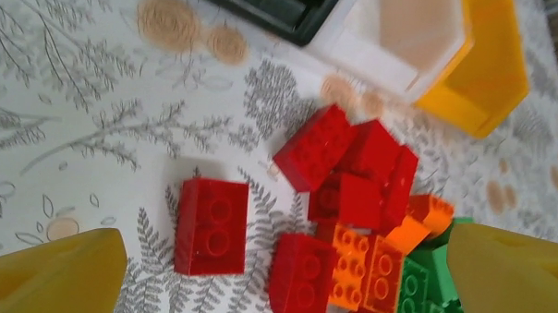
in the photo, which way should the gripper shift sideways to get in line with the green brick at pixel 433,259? right
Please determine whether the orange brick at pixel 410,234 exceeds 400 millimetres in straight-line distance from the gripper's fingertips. no
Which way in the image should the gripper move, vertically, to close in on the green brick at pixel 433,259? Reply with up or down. down
